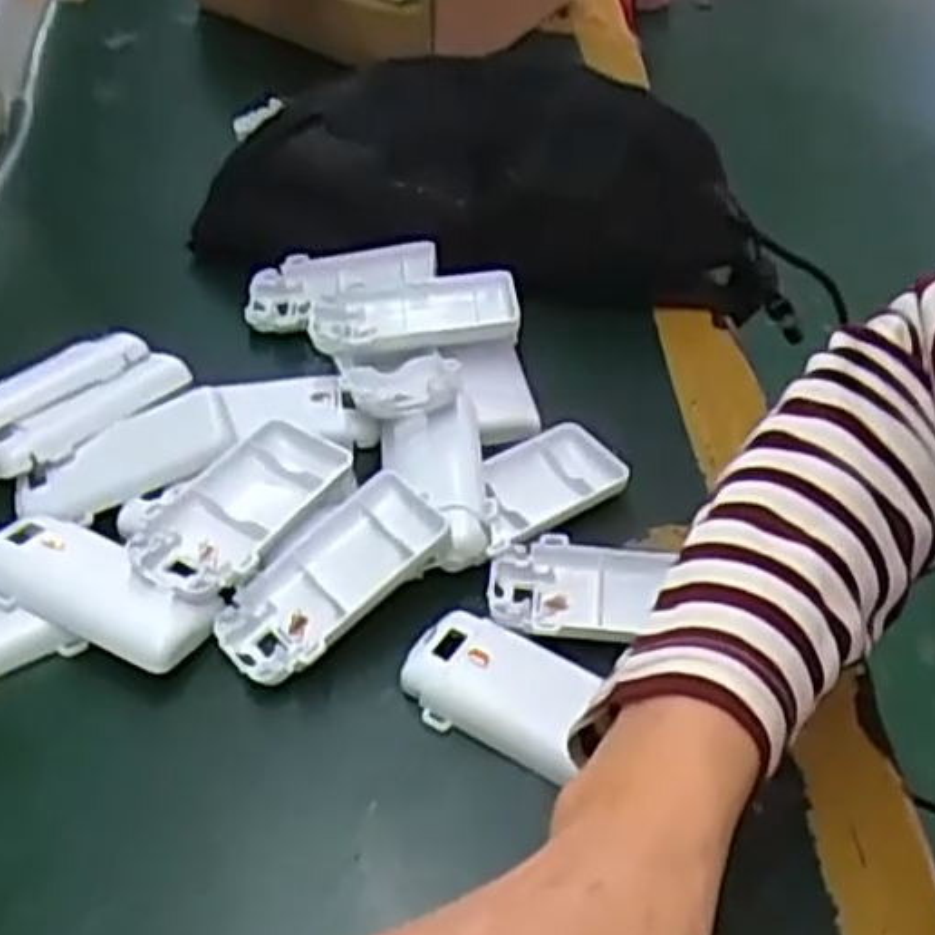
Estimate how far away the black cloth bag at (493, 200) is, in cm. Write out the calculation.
Endpoints: (190, 244), (792, 309)
Real size ~ 30.9 cm
Apparent size = sqrt((792 - 190)**2 + (309 - 244)**2) = 605 px
Focal length ~ 1140 px
Depth = focal length * real size / apparent size = 1140 * 30.9 / 605 = 58.2 cm
